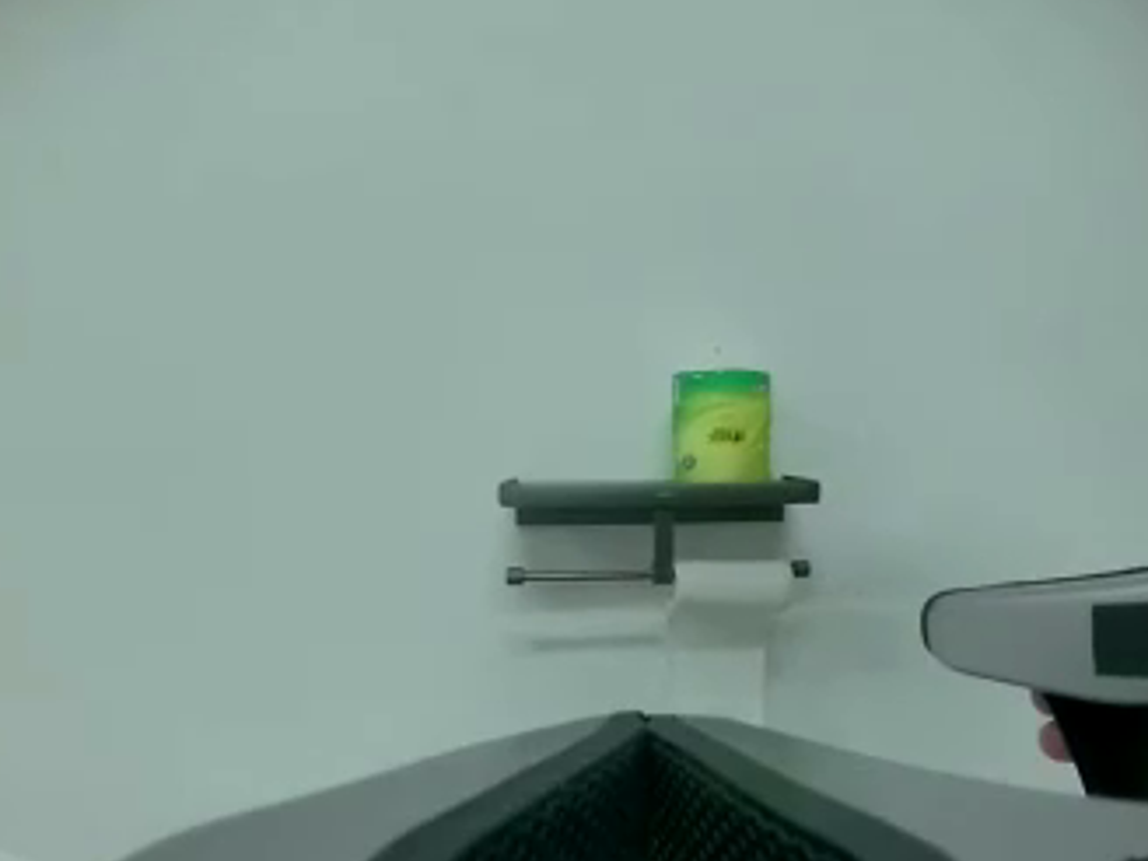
1. Where along the depth axis is the green roll at [719, 404], counting from the camera, in centimetres? Return JSON.
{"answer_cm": 46.4}
2. What's the actual width across the green roll at [719, 404], in centimetres? Return JSON.
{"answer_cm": 8.2}
